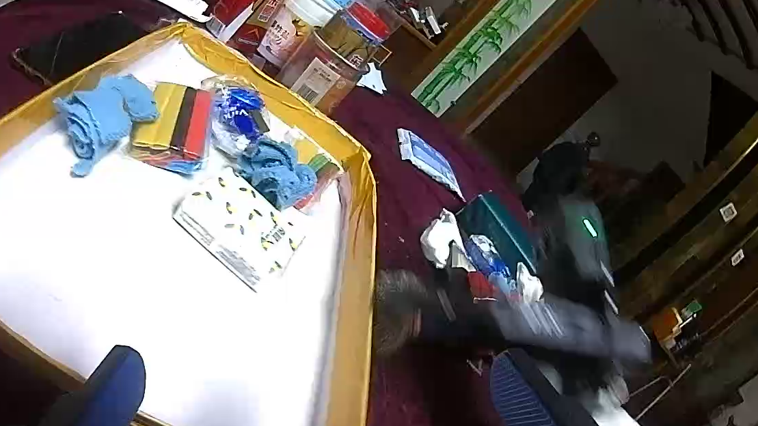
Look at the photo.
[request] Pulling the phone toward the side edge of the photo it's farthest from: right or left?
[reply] Right
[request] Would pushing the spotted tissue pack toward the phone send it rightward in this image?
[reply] No
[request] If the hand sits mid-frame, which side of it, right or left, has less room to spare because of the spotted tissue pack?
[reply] Left
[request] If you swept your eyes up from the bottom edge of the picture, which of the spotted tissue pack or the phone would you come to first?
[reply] The spotted tissue pack
